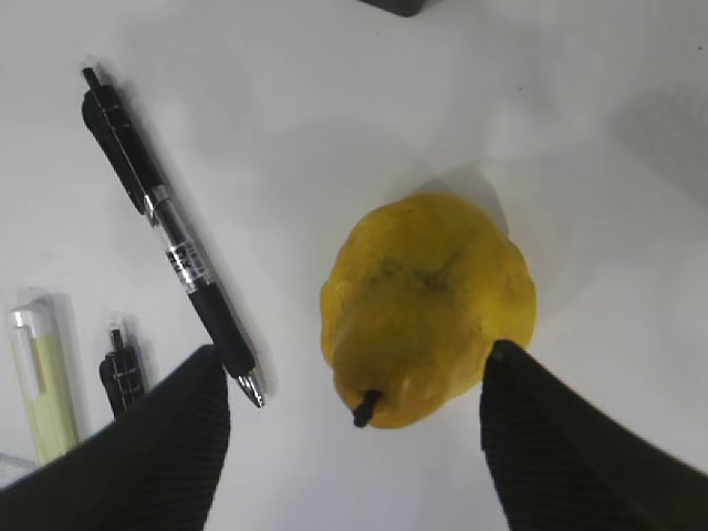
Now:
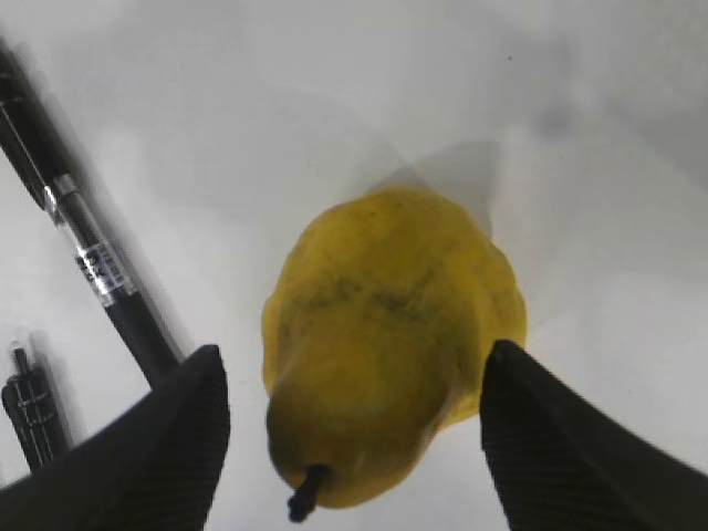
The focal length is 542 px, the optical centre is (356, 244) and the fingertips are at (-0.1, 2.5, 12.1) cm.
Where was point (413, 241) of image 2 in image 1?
[442, 231]
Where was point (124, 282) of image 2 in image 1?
[204, 273]
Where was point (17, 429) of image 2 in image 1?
[110, 397]
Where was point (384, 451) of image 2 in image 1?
[423, 380]
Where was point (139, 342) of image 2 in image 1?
[216, 325]
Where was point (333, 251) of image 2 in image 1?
[379, 240]
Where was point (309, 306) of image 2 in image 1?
[361, 281]
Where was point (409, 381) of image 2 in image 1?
[440, 334]
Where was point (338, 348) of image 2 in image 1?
[386, 308]
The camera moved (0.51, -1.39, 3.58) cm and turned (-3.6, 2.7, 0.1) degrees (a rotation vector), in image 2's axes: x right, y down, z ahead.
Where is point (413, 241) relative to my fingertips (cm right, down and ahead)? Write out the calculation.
In image 1: (442, 231)
Lens distortion: small
Without the rotation = (442, 231) rotated by (3.6, -2.7, -0.1) degrees = (416, 197)
Shift in y = 197 - 241 = -44 px
Pixels from centre = 197 - 244 = -47 px
Depth = (focal length * move down - pixels from centre * move ahead) / shift = (542 * (-1.39) - (-47) * 3.58) / (-44) = (-753.38 - (-168.26)) / (-44) = -585.12 / (-44) = 13.3 cm
Right of the camera = (x - centre x) * depth / focal length = (413 - 356) * 13.3 / 542 = 1.4 cm
Down from the camera = (y - centre y) * depth / focal length = (241 - 244) * 13.3 / 542 = -0.1 cm
Offset = (right, down, depth) - fingertips = (1.4, -0.1, 13.3) - (-0.1, 2.5, 12.1) = (1.5, -2.6, 1.2) cm
Between the fingers? no
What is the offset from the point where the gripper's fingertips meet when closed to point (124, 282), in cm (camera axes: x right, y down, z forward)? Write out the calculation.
In image 1: (204, 273)
Lens distortion: small
Without the rotation = (204, 273) rotated by (3.6, -2.7, -0.1) degrees = (176, 239)
Shift in x = 176 - 124 = 52 px
Pixels from centre = 176 - 356 = -180 px
Depth = (focal length * move right - pixels from centre * move ahead) / shift = (542 * 0.51 - (-180) * 3.58) / 52 = (276.42 - (-644.4)) / 52 = 920.82 / 52 = 17.7 cm
Right of the camera = (x - centre x) * depth / focal length = (124 - 356) * 17.7 / 542 = -7.6 cm
Down from the camera = (y - centre y) * depth / focal length = (282 - 244) * 17.7 / 542 = 1.2 cm
Offset = (right, down, depth) - fingertips = (-7.6, 1.2, 17.7) - (-0.1, 2.5, 12.1) = (-7.5, -1.3, 5.6) cm
Between the fingers? no
